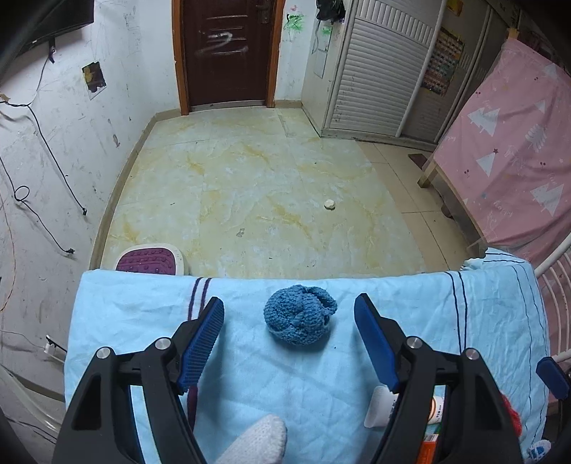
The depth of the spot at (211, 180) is 1.27m.
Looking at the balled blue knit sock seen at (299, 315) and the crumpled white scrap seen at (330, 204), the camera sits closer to the balled blue knit sock.
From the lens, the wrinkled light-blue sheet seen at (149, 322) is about 0.11m away.
